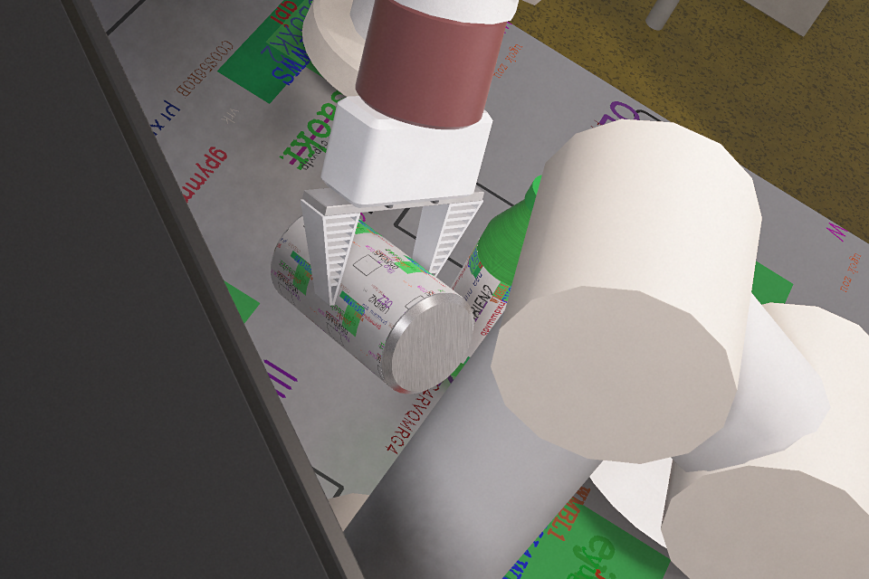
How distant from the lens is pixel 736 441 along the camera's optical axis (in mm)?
882

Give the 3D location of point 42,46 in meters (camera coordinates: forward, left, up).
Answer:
(0.832, 0.163, 0.101)

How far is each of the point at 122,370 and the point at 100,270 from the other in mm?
42

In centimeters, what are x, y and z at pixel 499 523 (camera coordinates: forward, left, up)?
(91.7, -3.0, -10.7)

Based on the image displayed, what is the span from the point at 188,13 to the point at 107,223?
0.761m

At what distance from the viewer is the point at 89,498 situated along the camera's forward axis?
0.843 m

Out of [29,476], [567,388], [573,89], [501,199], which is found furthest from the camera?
[573,89]

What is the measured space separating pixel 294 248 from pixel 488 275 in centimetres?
18.5

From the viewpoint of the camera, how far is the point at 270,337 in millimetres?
1349

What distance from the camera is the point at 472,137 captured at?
3.734 ft

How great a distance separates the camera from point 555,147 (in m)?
1.594

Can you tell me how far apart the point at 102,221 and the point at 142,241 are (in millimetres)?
37

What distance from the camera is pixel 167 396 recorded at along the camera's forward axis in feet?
2.519

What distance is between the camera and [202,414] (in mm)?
744

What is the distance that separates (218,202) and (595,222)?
0.639 m

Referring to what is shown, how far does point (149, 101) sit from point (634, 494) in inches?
17.72

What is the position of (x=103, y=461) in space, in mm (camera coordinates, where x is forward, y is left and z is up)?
(826, 137, -71)

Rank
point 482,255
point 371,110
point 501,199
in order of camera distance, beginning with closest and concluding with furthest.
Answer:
point 371,110
point 482,255
point 501,199

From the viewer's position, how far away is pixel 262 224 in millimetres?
1416

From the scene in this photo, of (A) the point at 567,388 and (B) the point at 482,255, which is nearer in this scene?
(A) the point at 567,388

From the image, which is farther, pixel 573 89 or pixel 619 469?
pixel 573 89

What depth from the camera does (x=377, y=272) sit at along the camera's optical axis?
3.754ft

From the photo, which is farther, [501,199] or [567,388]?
[501,199]
